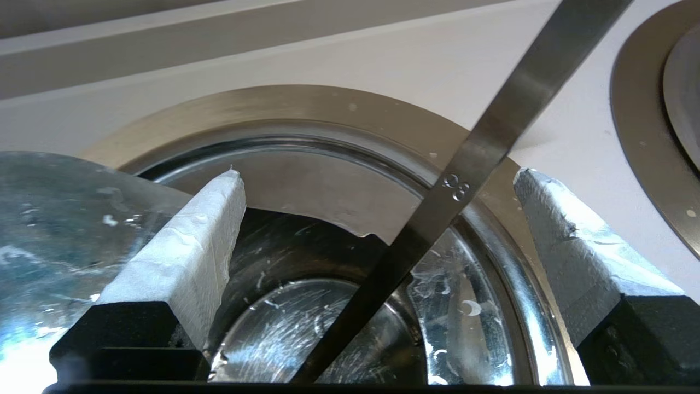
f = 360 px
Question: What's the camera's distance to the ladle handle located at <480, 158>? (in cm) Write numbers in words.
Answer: Twelve centimetres.

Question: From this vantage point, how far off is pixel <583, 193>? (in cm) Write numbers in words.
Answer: Eighteen centimetres.

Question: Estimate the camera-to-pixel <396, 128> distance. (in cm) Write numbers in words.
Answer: Twenty centimetres.

